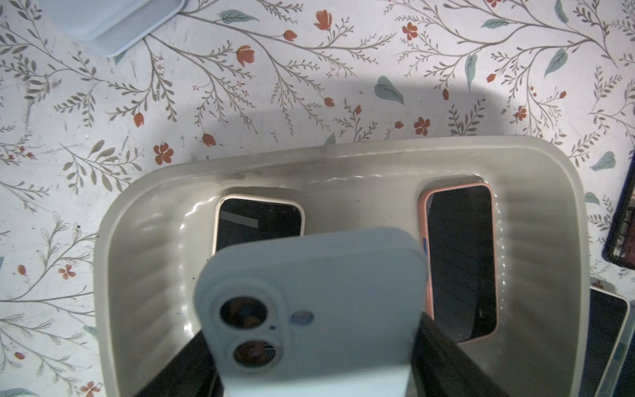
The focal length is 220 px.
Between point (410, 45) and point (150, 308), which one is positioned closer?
point (150, 308)

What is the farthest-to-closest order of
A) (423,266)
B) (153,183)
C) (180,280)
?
1. (180,280)
2. (153,183)
3. (423,266)

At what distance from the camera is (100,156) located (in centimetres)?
18.5

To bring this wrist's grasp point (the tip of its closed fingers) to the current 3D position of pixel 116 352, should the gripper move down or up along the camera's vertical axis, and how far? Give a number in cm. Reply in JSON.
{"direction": "down", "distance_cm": 4.3}

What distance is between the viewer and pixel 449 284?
22.1 cm

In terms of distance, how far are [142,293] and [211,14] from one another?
214 millimetres

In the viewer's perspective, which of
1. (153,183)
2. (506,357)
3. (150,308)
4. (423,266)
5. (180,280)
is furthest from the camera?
(506,357)

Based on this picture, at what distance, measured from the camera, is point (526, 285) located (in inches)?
8.44

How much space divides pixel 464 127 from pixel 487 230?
0.323 feet

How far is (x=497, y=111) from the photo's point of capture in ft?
0.727

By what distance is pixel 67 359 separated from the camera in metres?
0.195

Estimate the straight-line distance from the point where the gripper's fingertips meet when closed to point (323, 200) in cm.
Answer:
11.9

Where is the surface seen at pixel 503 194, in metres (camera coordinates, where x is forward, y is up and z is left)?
(0.217, 0.004, -0.182)

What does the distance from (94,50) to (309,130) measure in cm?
17.1

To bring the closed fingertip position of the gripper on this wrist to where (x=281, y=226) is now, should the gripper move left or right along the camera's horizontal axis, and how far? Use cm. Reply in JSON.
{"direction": "left", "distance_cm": 3.1}

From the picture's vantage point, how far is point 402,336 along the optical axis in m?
0.072

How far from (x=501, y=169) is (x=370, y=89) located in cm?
13.7

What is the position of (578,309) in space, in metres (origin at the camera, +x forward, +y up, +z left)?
(0.181, -0.085, -0.214)

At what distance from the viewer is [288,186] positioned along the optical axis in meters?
0.198

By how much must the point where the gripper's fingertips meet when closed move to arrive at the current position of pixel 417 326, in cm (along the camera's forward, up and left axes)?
(-2.4, 1.2, -3.2)

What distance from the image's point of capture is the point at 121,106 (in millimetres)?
183

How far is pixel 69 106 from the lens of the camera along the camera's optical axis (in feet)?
0.585

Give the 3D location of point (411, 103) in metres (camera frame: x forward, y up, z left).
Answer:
(0.212, 0.084, -0.090)

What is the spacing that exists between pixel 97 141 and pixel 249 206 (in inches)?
5.29

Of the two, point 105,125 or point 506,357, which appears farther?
point 506,357

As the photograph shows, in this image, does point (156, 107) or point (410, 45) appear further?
point (410, 45)

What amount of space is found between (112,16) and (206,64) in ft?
0.198
